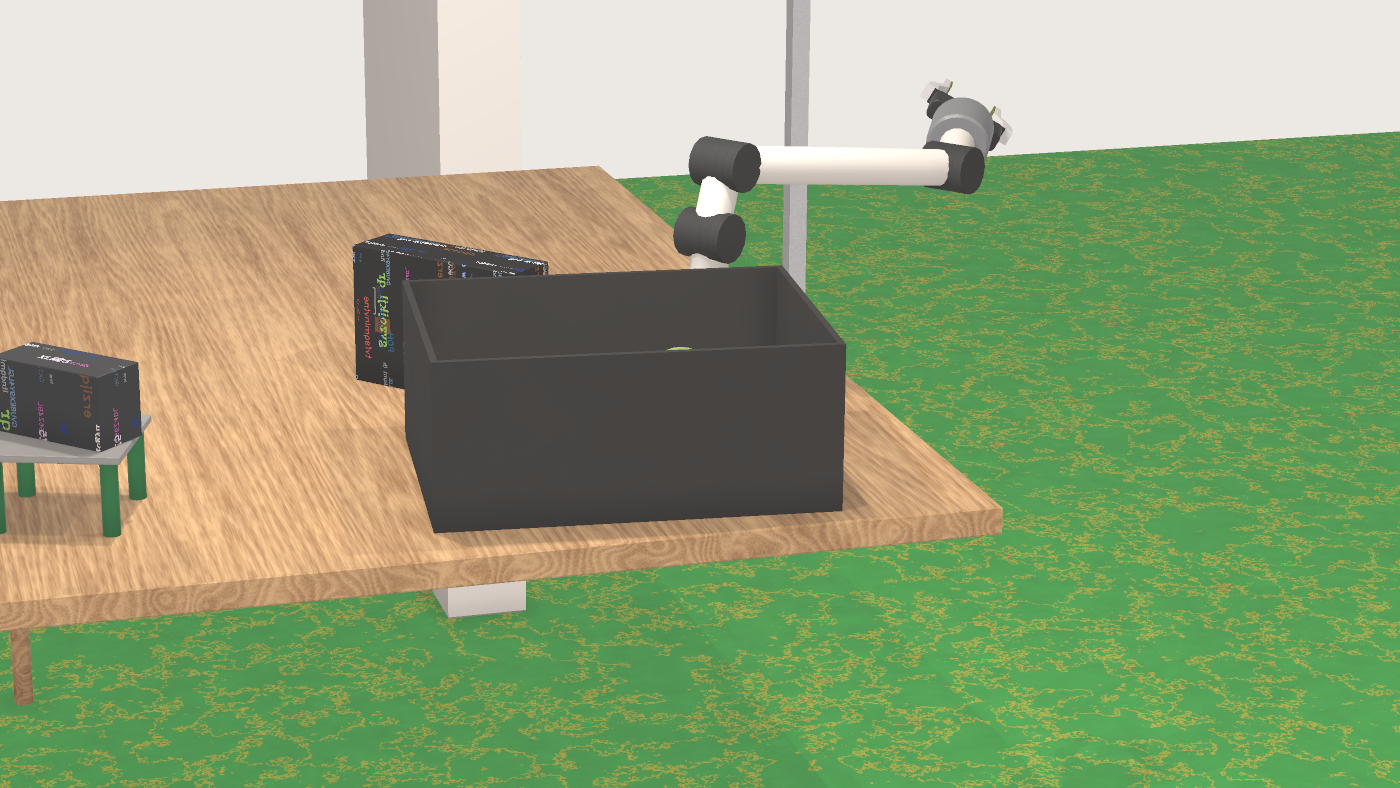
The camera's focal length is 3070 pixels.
Please report the distance between the lens and point column 839, row 449. Answer in metres. Roughly is fine. 3.0 m
I'd like to know how much farther point column 983, row 166 is than the box at column 69, row 396 from where the camera is. Answer in metres. Roughly is fine. 0.6 m
Estimate the distance that separates the box at column 69, row 396 and point column 1301, row 664. Answer in metres. Roughly is fine. 2.4 m
distance from camera to point column 413, row 275 in metres? Roughly is fine. 3.3 m
